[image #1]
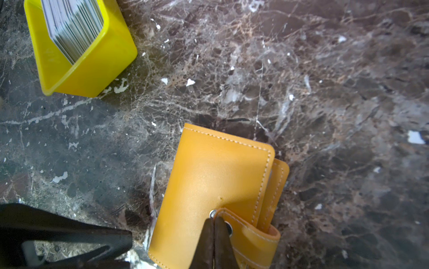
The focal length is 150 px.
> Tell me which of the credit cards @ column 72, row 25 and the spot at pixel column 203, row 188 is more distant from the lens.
the credit cards @ column 72, row 25
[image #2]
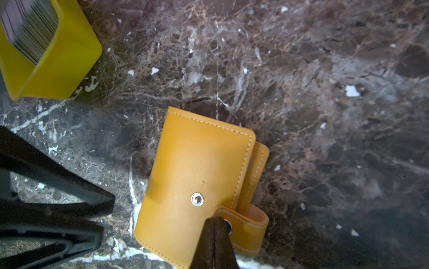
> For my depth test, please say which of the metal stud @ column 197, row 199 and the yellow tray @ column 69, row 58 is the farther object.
the yellow tray
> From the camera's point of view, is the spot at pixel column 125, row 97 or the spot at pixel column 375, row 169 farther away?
the spot at pixel column 125, row 97
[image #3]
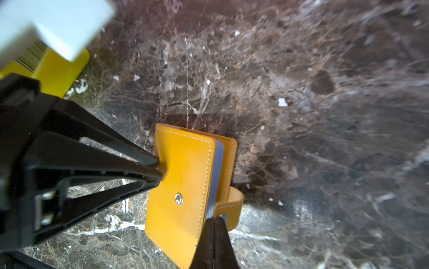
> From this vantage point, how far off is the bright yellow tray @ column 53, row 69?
6.2 inches
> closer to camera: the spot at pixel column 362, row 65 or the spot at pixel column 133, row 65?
the spot at pixel column 362, row 65
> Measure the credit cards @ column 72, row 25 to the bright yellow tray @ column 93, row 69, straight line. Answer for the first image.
1.3 inches
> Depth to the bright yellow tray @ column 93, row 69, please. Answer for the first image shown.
5.5 inches
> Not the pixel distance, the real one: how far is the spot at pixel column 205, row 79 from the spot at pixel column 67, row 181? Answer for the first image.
8.1 inches
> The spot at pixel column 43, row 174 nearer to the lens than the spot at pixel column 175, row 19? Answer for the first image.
no
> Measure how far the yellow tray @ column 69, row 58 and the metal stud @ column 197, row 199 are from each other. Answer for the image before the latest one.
6.7 inches
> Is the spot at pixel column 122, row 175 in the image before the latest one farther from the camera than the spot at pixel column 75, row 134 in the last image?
yes
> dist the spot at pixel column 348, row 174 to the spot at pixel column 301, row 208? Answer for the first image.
1.3 inches
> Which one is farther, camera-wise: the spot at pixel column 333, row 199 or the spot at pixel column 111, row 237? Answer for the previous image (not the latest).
the spot at pixel column 111, row 237
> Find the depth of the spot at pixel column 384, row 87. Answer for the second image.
3.4 inches
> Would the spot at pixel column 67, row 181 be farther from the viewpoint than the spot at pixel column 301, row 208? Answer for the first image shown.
yes
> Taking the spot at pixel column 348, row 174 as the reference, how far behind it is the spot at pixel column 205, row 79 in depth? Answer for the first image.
1.5 inches
